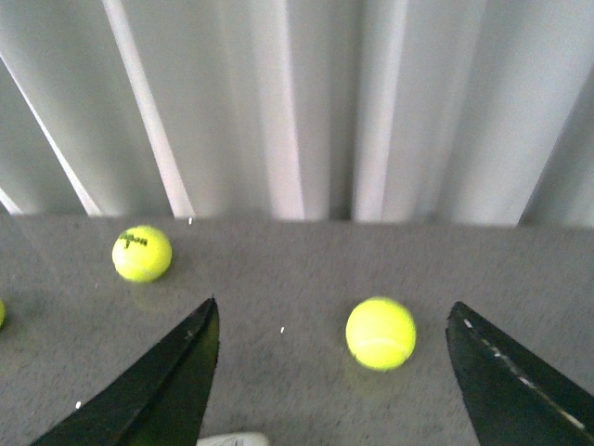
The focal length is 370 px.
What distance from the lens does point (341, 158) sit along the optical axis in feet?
1.676

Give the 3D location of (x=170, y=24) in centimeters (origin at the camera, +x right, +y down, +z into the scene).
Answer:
(-13.7, -21.9, 39.5)

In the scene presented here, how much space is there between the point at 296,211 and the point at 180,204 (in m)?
0.178

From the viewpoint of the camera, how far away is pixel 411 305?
1.401 ft

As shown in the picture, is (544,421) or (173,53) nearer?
(544,421)

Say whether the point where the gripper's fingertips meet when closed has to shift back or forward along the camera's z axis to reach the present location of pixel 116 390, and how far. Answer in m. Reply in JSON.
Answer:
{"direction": "back", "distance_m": 0.034}

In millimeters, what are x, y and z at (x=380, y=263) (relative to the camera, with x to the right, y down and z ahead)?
(107, 46, 479)

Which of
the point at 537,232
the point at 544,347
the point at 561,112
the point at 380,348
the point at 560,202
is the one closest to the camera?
the point at 380,348

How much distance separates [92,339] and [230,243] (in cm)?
20.6

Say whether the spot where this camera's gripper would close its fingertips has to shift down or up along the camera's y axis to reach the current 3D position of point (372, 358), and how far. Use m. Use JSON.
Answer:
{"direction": "down", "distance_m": 0.099}

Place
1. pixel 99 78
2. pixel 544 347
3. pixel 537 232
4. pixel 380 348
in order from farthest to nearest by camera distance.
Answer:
pixel 537 232 > pixel 99 78 > pixel 544 347 > pixel 380 348

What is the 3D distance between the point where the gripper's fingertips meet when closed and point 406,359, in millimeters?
287

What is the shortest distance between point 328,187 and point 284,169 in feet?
0.244

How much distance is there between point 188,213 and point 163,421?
52.9cm

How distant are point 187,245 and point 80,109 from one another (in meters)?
0.227

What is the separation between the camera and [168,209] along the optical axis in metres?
0.600

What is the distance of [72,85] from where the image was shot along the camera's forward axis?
45.9 centimetres

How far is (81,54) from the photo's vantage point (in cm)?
44.3

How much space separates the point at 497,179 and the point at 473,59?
162 millimetres

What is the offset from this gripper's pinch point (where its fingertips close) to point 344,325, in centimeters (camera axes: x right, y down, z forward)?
(4.5, 8.7, 31.2)

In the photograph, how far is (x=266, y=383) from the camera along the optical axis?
0.370 m

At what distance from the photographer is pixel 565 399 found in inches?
2.59

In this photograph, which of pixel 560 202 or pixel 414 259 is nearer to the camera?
pixel 414 259

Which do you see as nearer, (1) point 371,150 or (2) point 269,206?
(1) point 371,150

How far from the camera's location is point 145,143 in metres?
0.527

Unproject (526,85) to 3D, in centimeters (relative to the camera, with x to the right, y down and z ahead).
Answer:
(25.2, -15.6, 40.2)

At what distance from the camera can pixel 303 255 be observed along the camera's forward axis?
0.500 meters
